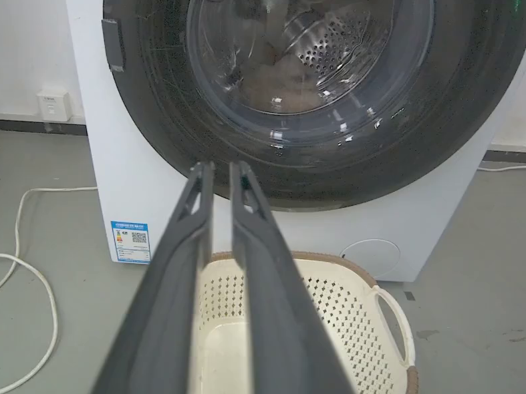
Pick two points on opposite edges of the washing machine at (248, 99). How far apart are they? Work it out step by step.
Actual size ≈ 60.8 cm
Edges: (83, 99), (512, 99)
Apparent size = 512 − 83 = 429 px
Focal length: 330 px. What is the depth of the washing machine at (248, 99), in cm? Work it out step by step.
Distance from the camera = focal length × actual size ÷ apparent size = 330 × 60.8 ÷ 429 = 46.8 cm
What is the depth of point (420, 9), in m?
0.392
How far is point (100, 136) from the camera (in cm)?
51.1
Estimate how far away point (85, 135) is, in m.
1.166
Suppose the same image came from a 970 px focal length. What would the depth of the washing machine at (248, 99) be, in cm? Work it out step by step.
Distance from the camera = focal length × actual size ÷ apparent size = 970 × 60.8 ÷ 429 = 137.5 cm
